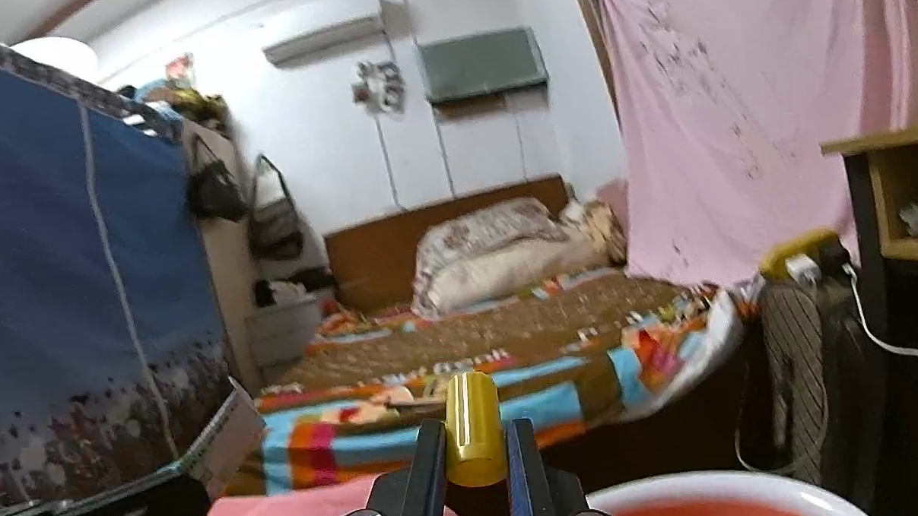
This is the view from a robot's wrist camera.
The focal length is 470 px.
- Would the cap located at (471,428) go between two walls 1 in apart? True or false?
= true
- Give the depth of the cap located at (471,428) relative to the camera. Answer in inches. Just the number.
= 5
